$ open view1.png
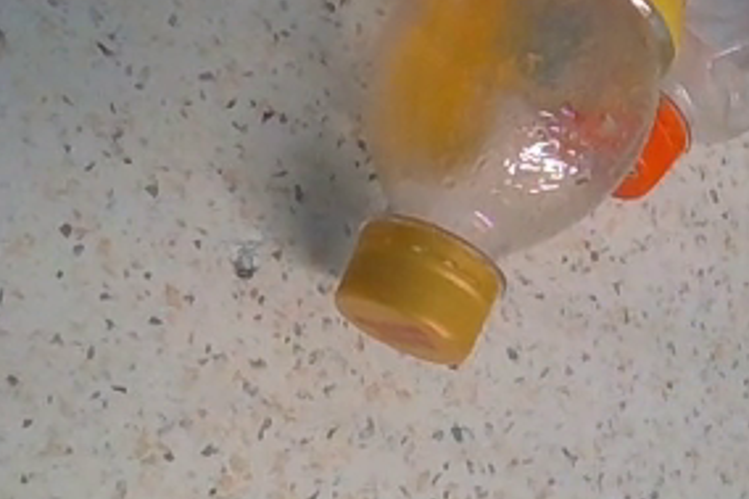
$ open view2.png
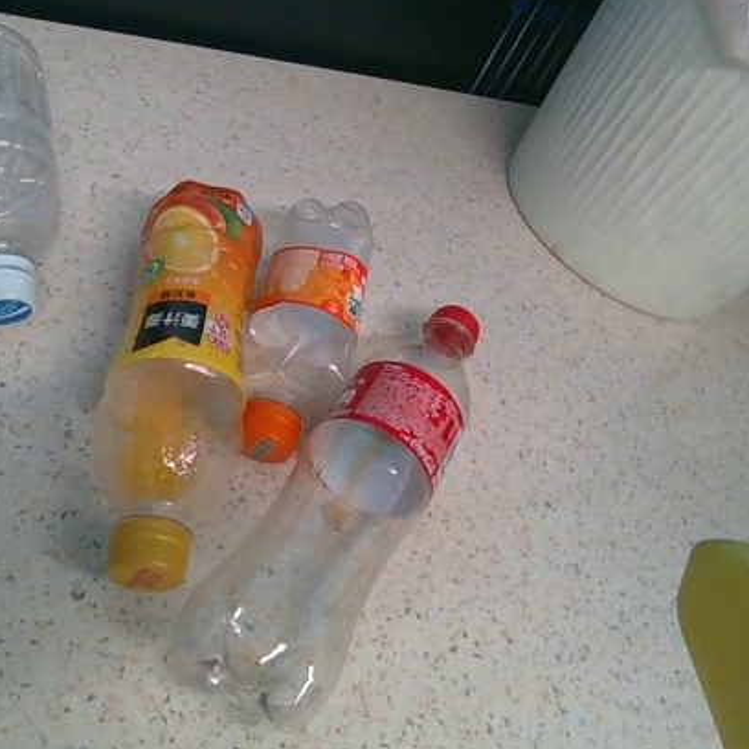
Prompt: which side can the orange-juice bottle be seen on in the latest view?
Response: left

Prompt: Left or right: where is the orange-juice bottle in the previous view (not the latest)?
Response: right

